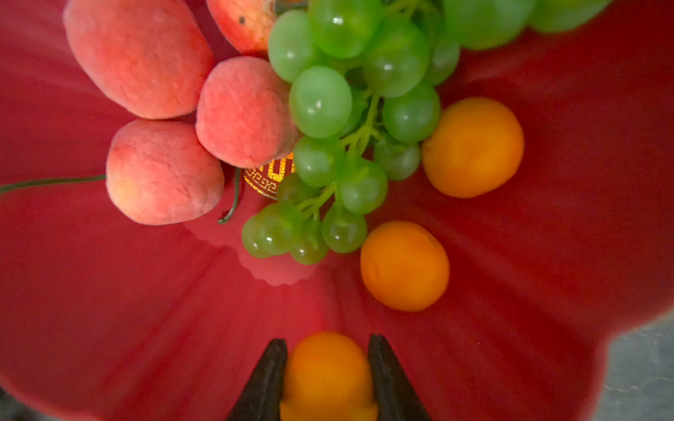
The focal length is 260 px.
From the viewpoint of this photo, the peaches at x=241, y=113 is 8.1 centimeters away.
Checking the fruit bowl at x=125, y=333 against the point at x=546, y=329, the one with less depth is the point at x=546, y=329.
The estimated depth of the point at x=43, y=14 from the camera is 9.4 centimeters.
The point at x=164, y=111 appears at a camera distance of 8.8 centimeters.
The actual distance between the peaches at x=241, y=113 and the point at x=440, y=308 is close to 9.7 centimeters.
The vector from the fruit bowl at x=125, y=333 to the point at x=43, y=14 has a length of 12.2 centimeters.
